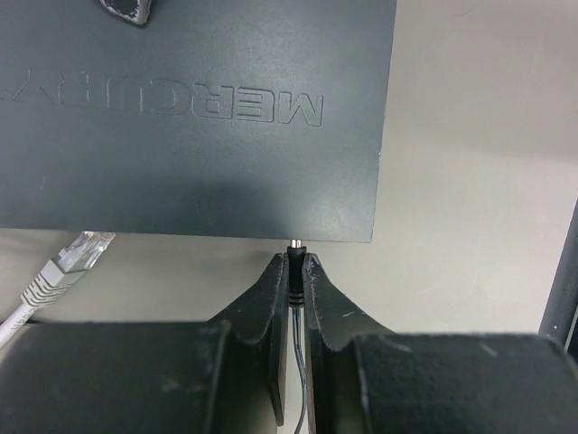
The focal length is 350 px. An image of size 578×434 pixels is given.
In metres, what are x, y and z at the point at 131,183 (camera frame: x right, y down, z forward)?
(-0.055, -0.012, 0.119)

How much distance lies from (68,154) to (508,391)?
13.1 cm

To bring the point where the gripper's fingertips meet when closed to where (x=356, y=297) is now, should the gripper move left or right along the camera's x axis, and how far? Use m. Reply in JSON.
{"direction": "right", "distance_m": 0.029}

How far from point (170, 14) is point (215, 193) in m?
0.06

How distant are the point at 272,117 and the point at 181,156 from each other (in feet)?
0.11

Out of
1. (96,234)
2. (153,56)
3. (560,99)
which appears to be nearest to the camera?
(153,56)

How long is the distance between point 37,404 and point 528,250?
20.4 centimetres

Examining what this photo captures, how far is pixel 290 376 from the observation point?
175mm

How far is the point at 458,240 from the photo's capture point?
0.17 m

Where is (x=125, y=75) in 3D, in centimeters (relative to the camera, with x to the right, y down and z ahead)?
(-5.4, -4.6, 11.2)

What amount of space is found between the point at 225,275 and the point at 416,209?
0.09 meters

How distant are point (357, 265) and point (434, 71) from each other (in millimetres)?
94

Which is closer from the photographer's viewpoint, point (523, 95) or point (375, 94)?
point (375, 94)

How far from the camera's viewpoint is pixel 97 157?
11.6 centimetres

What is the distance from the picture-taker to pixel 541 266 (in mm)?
180

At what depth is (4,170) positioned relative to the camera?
11.4cm

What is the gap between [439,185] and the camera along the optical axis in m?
0.17

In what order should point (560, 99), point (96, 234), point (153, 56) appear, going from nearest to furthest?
point (153, 56)
point (96, 234)
point (560, 99)

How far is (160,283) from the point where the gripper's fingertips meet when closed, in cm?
6.2

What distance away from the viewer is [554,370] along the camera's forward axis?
0.104 feet

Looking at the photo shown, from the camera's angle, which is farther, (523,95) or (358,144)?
(523,95)

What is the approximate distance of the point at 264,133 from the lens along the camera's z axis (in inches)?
4.76

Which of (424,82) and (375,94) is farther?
(424,82)

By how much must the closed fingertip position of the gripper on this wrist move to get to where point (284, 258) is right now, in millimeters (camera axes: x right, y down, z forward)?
(-4, -3, -12)

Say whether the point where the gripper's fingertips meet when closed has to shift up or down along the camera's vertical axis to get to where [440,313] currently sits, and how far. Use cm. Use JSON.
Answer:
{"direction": "down", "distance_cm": 2.9}

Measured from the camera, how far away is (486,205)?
17.0 centimetres

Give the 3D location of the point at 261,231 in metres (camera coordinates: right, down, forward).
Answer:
(-0.012, 0.005, 0.127)
